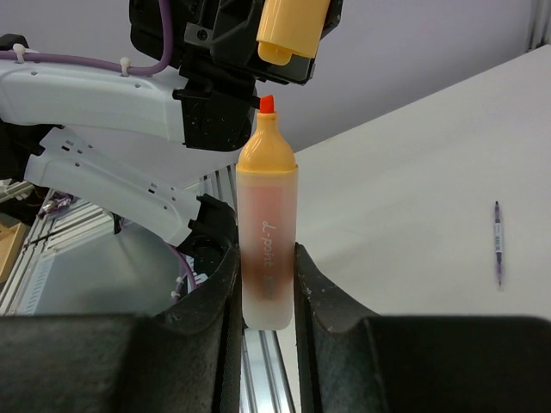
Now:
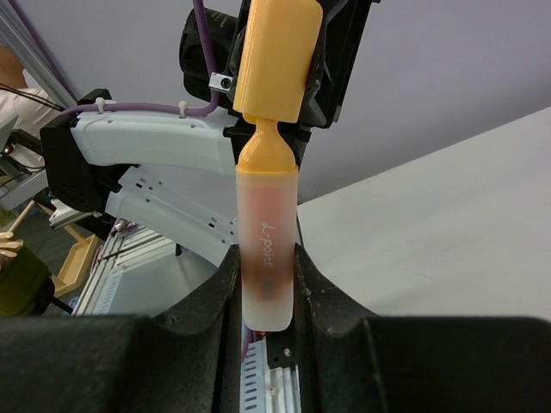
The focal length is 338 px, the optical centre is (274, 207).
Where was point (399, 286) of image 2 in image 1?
[340, 246]
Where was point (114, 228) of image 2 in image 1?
[42, 210]
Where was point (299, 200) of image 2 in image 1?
hidden
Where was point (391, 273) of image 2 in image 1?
[332, 235]
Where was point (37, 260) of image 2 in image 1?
out of view
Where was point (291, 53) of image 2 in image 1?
moved
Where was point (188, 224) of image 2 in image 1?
[123, 192]
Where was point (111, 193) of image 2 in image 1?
[32, 156]
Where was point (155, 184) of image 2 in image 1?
[84, 147]
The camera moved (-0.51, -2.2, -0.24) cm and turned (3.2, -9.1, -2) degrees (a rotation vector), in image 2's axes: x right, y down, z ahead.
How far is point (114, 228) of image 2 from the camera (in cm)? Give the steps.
Same point in image 1: (42, 210)
Lens distortion: small
Without the rotation = (42, 210) rotated by (-3.2, 9.1, 2) degrees = (113, 221)
Disparity in y = 221 - 228 = -7 px, too small to triangulate
Depth by eye: about 102.1 cm
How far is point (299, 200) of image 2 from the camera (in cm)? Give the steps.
Same point in image 1: hidden, so can't triangulate
Depth by eye: about 81.6 cm
